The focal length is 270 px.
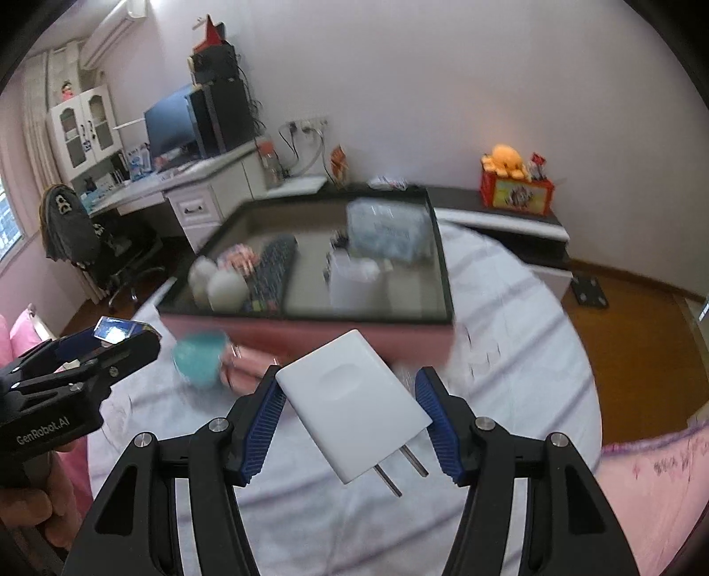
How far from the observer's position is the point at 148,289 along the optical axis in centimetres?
162.4

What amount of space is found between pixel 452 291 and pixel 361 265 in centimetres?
10.3

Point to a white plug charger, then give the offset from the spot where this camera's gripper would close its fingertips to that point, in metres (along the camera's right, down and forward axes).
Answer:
[355, 403], offset (0.001, -0.001, -0.037)

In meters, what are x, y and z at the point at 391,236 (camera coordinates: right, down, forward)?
(0.047, -0.076, 0.301)

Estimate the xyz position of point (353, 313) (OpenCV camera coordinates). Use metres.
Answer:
(0.003, 0.007, 0.195)

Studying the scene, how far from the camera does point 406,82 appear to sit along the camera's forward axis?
0.922m

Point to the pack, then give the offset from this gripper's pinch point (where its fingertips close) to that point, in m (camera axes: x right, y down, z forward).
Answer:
[118, 330], offset (-0.157, -0.018, 0.005)

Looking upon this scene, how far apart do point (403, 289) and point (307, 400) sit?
207 millimetres

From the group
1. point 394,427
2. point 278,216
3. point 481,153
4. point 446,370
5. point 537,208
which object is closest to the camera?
point 394,427

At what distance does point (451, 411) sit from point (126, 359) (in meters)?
0.152

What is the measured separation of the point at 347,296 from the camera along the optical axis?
23.3 cm

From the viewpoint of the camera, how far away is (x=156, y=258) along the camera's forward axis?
192.2 centimetres

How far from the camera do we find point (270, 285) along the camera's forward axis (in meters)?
0.289

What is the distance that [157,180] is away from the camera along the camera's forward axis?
3.570ft

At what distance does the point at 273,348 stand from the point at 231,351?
4.0 centimetres

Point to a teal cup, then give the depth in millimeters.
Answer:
(200,359), 212 millimeters

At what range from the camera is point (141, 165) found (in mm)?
1462

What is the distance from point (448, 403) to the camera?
3.34 inches

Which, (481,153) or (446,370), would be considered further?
(481,153)

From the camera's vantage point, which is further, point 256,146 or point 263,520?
point 256,146
